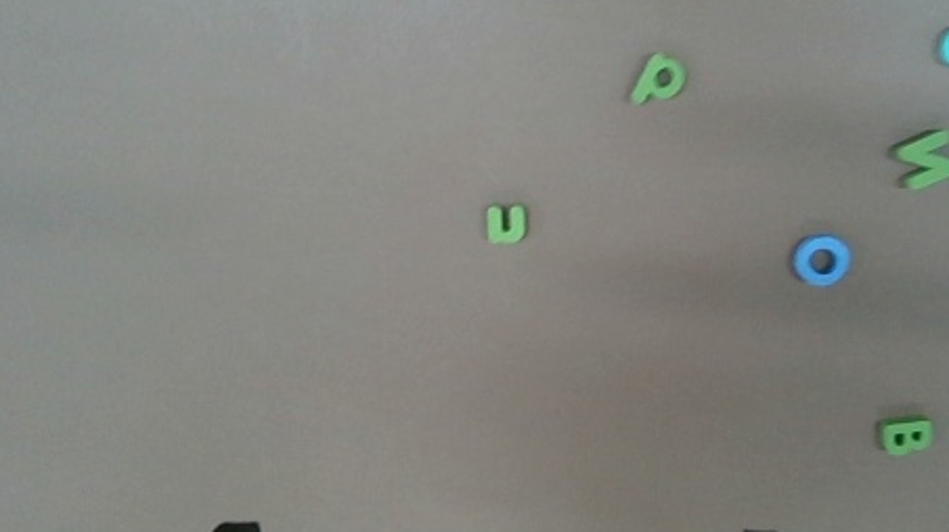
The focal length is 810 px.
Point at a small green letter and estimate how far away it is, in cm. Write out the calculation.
Position in the image: (908, 436)
Endpoints: (880, 436), (933, 436)
Apparent size = 933 - 880 = 53 px
Physical size ≈ 3.6 cm
Distance from the camera = focal length × physical size / apparent size = 810 × 3.6 / 53 = 55.0 cm
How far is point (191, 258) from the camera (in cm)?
54.1
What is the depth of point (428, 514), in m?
0.590
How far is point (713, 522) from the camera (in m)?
0.585
